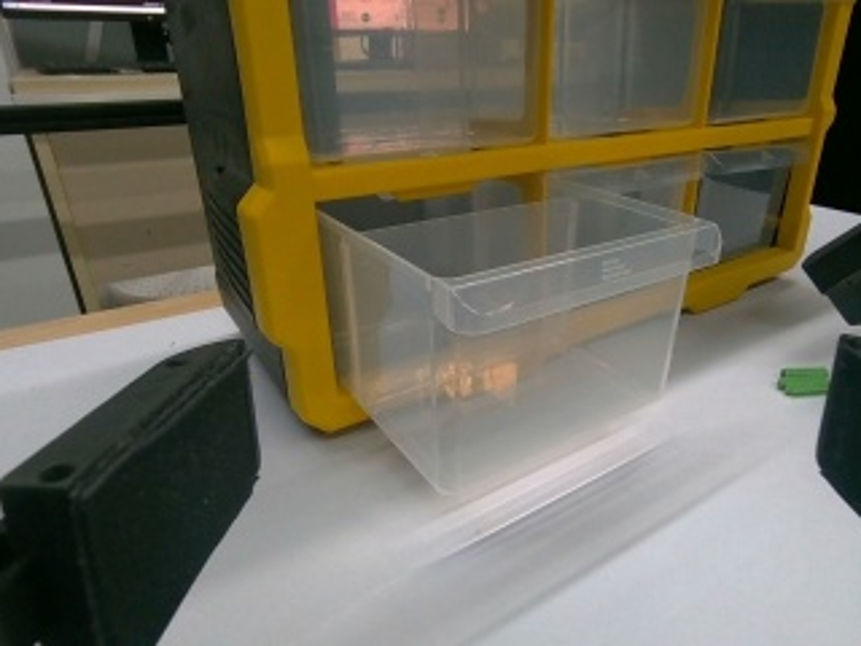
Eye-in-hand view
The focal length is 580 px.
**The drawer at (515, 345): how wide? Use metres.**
0.137 m

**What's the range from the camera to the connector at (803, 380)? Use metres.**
0.302 m

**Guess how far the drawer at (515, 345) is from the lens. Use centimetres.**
19.1 cm

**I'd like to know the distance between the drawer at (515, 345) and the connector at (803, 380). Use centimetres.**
19.5 cm

